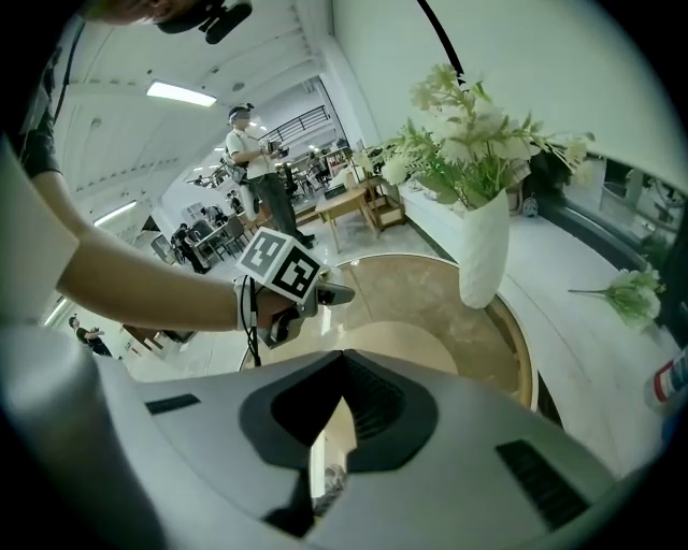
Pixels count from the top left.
[INFO] more distant: point (216, 299) or point (324, 181): point (324, 181)
[INFO] point (261, 371) compared to point (370, 240), nearer: point (261, 371)
[INFO] point (414, 227) range from camera (metres): 1.39
[INFO] point (304, 265) or point (331, 254) nearer camera: point (304, 265)
[INFO] 3D dist point (304, 265) to point (324, 181) (metres): 6.02
[INFO] distance from point (414, 227) to point (331, 254) (metres): 0.85
[INFO] point (261, 371) / point (216, 299) distance (metres): 0.16
